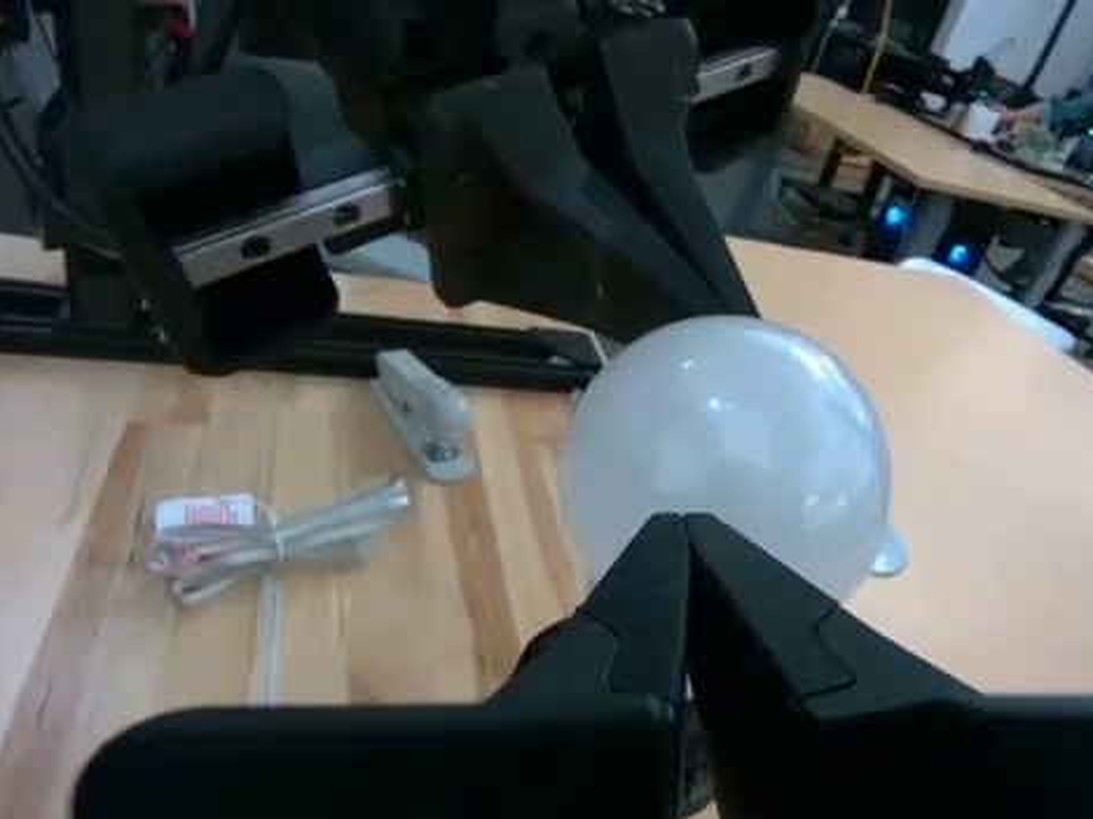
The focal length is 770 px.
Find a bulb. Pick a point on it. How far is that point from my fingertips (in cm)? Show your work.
Where the fingertips would meet: pixel (701, 545), depth ≈ 10.9 cm
Bulb: pixel (722, 424), depth ≈ 12.5 cm
Forward = object depth - fingertip depth = 12.5 - 10.9 = 1.6 cm
Right of the fingertips ≈ 0.5 cm
Down from the fingertips ≈ -1.7 cm
Straight-line distance = √(forward² + right² + down²) = √(1.6² + 0.5² + (-1.7)²) = 2.4 cm
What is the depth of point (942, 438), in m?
0.775
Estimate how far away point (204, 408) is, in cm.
52.4
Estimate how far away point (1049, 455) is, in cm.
81.2
